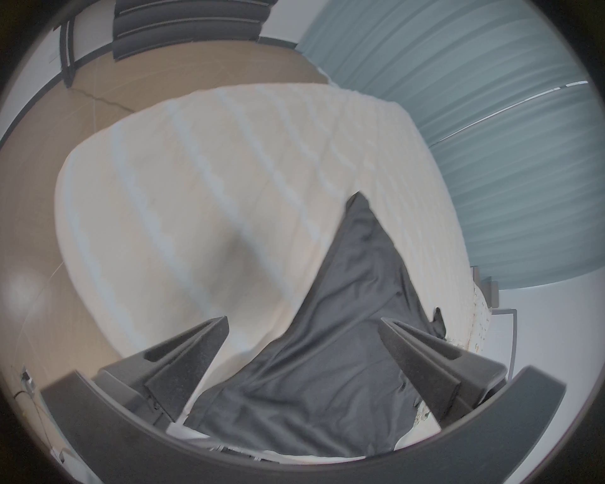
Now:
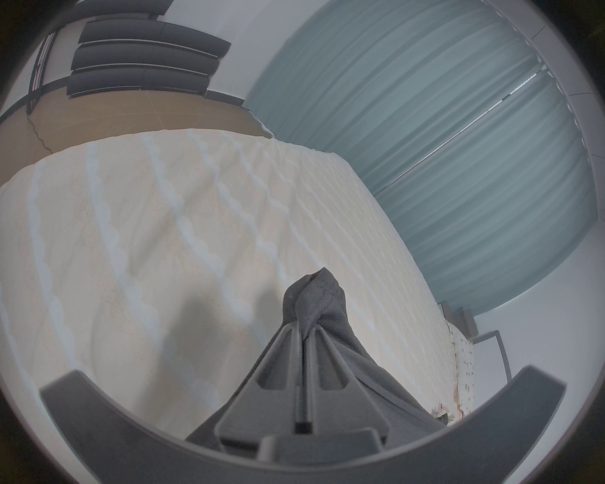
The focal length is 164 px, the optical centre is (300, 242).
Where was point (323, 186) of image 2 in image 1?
[391, 133]
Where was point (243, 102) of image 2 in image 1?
[296, 46]
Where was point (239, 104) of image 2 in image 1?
[292, 47]
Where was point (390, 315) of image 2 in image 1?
[430, 236]
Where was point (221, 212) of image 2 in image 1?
[347, 141]
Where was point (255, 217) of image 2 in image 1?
[361, 147]
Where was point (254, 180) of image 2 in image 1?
[355, 124]
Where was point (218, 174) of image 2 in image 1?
[338, 118]
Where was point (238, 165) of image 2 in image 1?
[345, 113]
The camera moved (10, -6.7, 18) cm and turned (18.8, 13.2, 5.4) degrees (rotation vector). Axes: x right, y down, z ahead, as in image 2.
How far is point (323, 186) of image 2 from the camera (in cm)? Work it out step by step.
Same point in image 1: (391, 133)
Lens distortion: too large to triangulate
Depth ~ 45.5 cm
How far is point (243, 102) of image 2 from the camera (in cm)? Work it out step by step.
Same point in image 1: (296, 46)
Lens distortion: too large to triangulate
Depth ~ 145.4 cm
